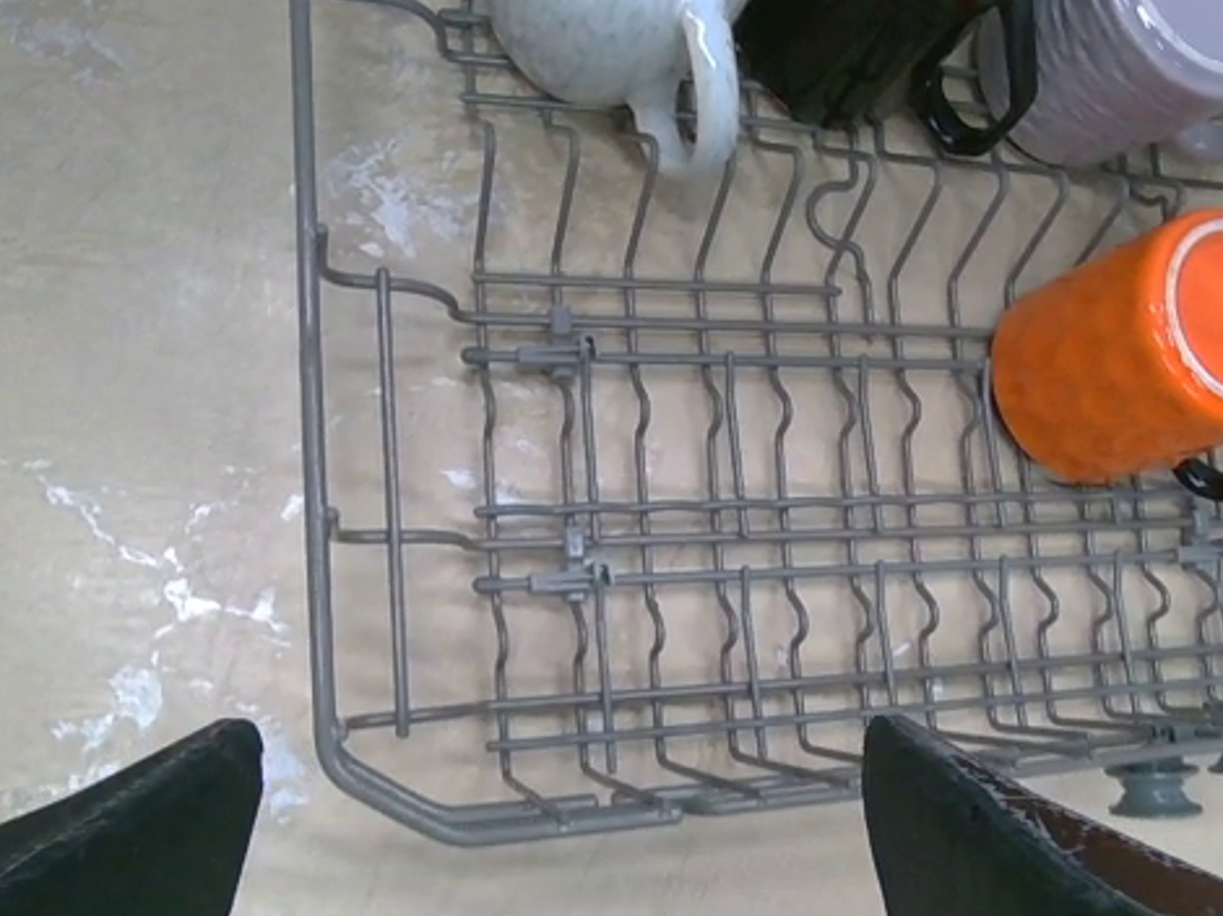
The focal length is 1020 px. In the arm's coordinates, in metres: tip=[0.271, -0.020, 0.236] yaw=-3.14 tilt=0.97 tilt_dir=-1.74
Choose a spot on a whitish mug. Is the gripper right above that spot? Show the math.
Whitish mug: at (607, 19)
Spot straight below the gripper: (433, 705)
Gap right in the picture ≈ 0.043 m
Gap up in the picture ≈ 0.219 m
Picture right, in the arm's axes = (cos(yaw), sin(yaw)) = (cos(-3.14), sin(-3.14)) = (-1.000, -0.002)
Picture up, in the arm's axes = (-sin(yaw), cos(yaw)) = (0.002, -1.000)
Move = gap right × picture right + gap up × picture up = 0.043 × (-1.000, -0.002) + 0.219 × (0.002, -1.000) = (-0.043, -0.219) m
New position = tip + move = (0.271, -0.020) + (-0.043, -0.219) = (0.228, -0.239) m
Length of the move = √((-0.043)² + (-0.219)²) = 0.223 m
Lined up (within 0.02 m)? 0.223 ≥ 0.02, so no
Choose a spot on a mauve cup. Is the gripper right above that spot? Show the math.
Mauve cup: at (1167, 32)
Spot straight below the gripper: (433, 705)
Gap right in the picture ≈ 0.243 m
Gap up in the picture ≈ 0.239 m
Picture right, in the arm's axes = (cos(yaw), sin(yaw)) = (cos(-3.14), sin(-3.14)) = (-1.000, -0.002)
Picture up, in the arm's axes = (-sin(yaw), cos(yaw)) = (0.002, -1.000)
Move = gap right × picture right + gap up × picture up = 0.243 × (-1.000, -0.002) + 0.239 × (0.002, -1.000) = (-0.243, -0.239) m
New position = tip + move = (0.271, -0.020) + (-0.243, -0.239) = (0.028, -0.259) m
Length of the move = √((-0.243)² + (-0.239)²) = 0.341 m
Lined up (within 0.02 m)? 0.341 ≥ 0.02, so no
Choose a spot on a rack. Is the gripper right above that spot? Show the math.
Rack: at (735, 521)
Spot straight below the gripper: (433, 705)
Gap right in the picture ≈ 0.116 m
Gap up in the picture ≈ 0.071 m
Picture right, in the arm's axes = (cos(yaw), sin(yaw)) = (cos(-3.14), sin(-3.14)) = (-1.000, -0.002)
Picture up, in the arm's axes = (-sin(yaw), cos(yaw)) = (0.002, -1.000)
Move = gap right × picture right + gap up × picture up = 0.116 × (-1.000, -0.002) + 0.071 × (0.002, -1.000) = (-0.116, -0.071) m
New position = tip + move = (0.271, -0.020) + (-0.116, -0.071) = (0.155, -0.091) m
Length of the move = √((-0.116)² + (-0.071)²) = 0.136 m
Lined up (within 0.02 m)? 0.136 ≥ 0.02, so no
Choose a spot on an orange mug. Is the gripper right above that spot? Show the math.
Orange mug: at (1172, 344)
Spot straight below the gripper: (433, 705)
Gap right in the picture ≈ 0.237 m
Gap up in the picture ≈ 0.123 m
Picture right, in the arm's axes = (cos(yaw), sin(yaw)) = (cos(-3.14), sin(-3.14)) = (-1.000, -0.002)
Picture up, in the arm's axes = (-sin(yaw), cos(yaw)) = (0.002, -1.000)
Move = gap right × picture right + gap up × picture up = 0.237 × (-1.000, -0.002) + 0.123 × (0.002, -1.000) = (-0.237, -0.123) m
New position = tip + move = (0.271, -0.020) + (-0.237, -0.123) = (0.034, -0.143) m
Length of the move = √((-0.237)² + (-0.123)²) = 0.267 m
Lined up (within 0.02 m)? 0.267 ≥ 0.02, so no
